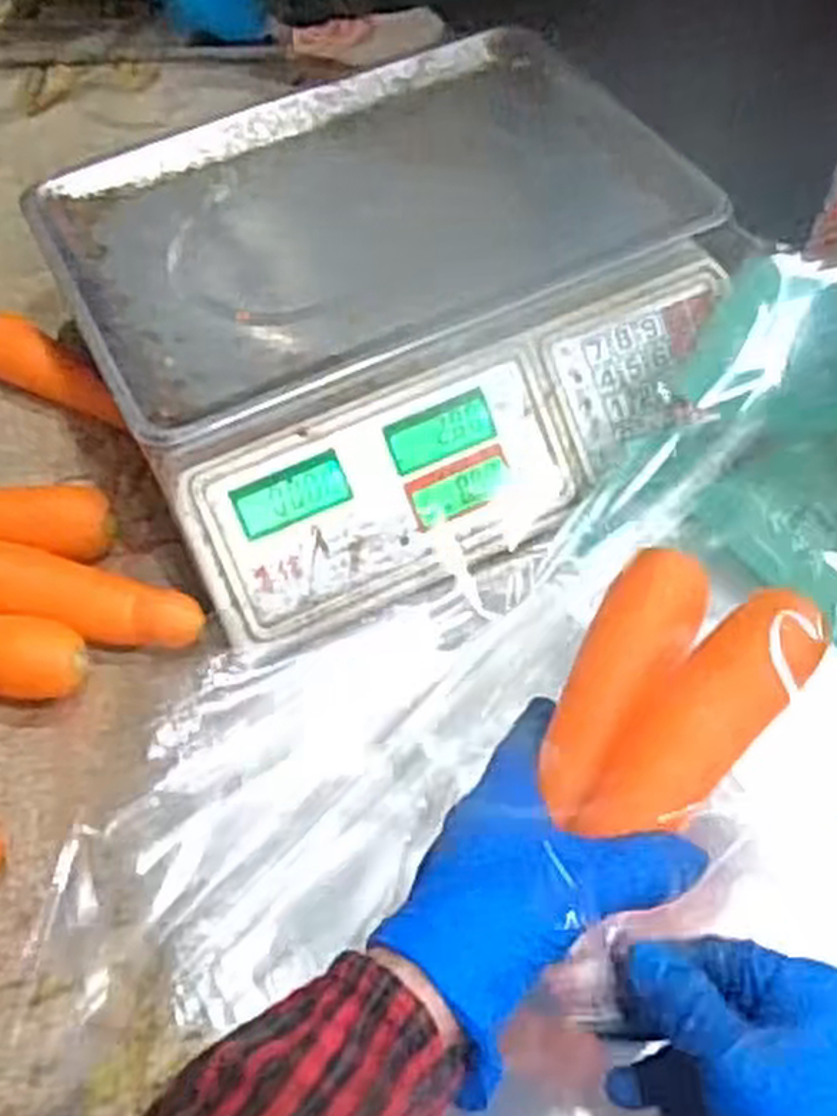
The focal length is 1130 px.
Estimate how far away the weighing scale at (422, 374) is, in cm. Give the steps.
Edge pixels: (133, 442), (724, 190)
True span ≈ 37.0 cm
Apparent span = sqrt((724 - 133)^2 + (442 - 190)^2) = 642 px
Distance from the camera = focal length * true span / apparent span = 1130 * 37.0 / 642 = 65.1 cm
